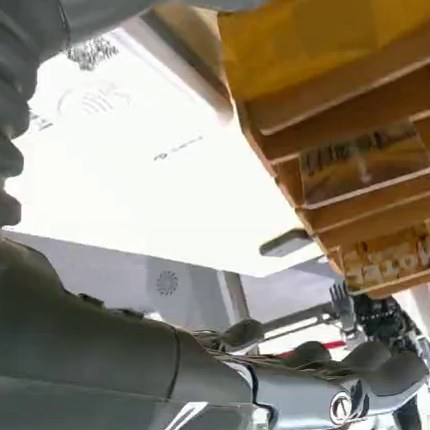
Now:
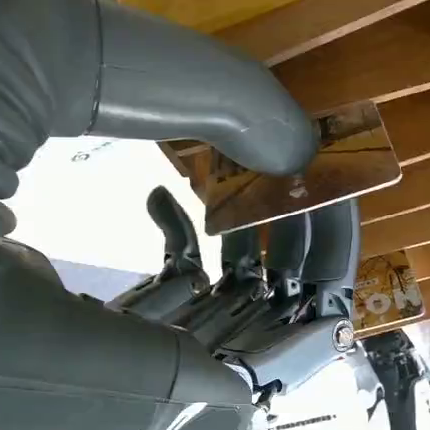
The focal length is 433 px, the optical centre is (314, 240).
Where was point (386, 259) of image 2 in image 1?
[412, 230]
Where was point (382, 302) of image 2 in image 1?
[411, 260]
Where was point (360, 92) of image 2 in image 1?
[395, 116]
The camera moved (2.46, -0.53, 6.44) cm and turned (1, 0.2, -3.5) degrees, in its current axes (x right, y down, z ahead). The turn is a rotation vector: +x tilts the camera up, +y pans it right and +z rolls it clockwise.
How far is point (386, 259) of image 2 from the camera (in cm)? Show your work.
Match in image 1: (412, 230)
Lens distortion: small
With the camera's turn undone = (412, 230) rotated by (-1, -0.2, 3.5) degrees = (411, 244)
Parallax in x = 411 - 386 = 25 px
Pixels from centre = 411 - 314 = 97 px
Depth = (focal length * move right - pixels from centre * move ahead) / parallax = (433 * 2.46 - 97 * 6.44) / 25 = (1065.18 - 624.68) / 25 = 440.5 / 25 = 17.6 cm
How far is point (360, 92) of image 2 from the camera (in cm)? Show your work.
Match in image 1: (395, 116)
Lens distortion: small
With the camera's turn undone = (395, 116) rotated by (-1, -0.2, 3.5) degrees = (400, 129)
Parallax in x = 400 - 360 = 40 px
Pixels from centre = 400 - 314 = 86 px
Depth = (focal length * move right - pixels from centre * move ahead) / parallax = (433 * 2.46 - 86 * 6.44) / 40 = (1065.18 - 553.84) / 40 = 511.34 / 40 = 12.8 cm
